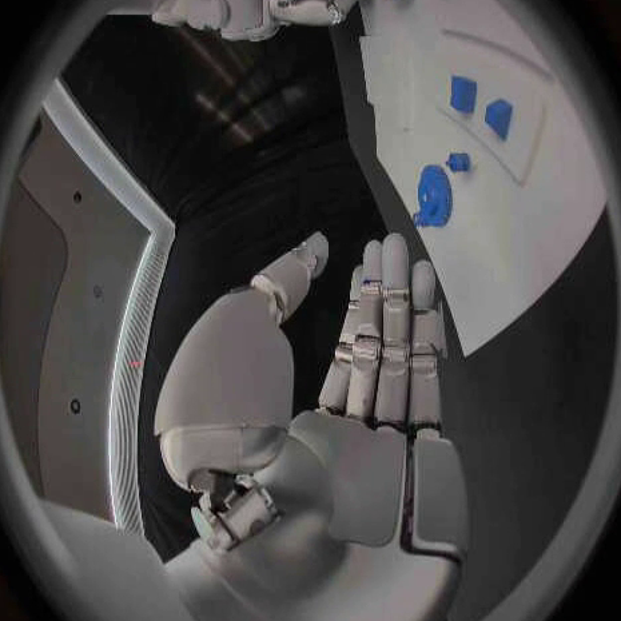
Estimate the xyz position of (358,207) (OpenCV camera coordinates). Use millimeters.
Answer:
(273, -468, 960)

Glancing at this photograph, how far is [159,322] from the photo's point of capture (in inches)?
43.93

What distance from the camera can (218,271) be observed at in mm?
1079

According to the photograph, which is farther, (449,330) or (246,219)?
(246,219)

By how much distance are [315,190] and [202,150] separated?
0.928 meters

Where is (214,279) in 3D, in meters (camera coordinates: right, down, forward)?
(-0.611, -0.156, 1.067)

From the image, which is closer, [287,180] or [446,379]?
[446,379]

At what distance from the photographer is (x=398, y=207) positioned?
1.067ft

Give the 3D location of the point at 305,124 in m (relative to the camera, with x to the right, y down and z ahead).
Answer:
(-0.040, -1.105, 1.096)

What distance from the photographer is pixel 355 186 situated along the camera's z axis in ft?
3.322

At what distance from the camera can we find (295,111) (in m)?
1.007

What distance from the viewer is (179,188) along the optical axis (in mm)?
1204

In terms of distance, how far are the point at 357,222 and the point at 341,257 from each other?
0.199 m

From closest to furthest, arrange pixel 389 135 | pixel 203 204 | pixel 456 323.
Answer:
1. pixel 456 323
2. pixel 389 135
3. pixel 203 204

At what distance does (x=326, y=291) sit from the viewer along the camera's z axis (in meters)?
0.862

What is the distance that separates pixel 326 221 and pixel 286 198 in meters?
0.341

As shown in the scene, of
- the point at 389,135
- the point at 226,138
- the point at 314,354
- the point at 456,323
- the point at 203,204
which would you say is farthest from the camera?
the point at 203,204

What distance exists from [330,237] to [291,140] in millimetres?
827

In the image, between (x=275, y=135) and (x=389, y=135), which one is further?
(x=275, y=135)

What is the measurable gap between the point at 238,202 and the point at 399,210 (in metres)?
1.286

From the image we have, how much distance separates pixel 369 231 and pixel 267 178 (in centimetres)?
86.8

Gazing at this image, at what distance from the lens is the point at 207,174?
1.205 meters

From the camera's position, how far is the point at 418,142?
0.574ft
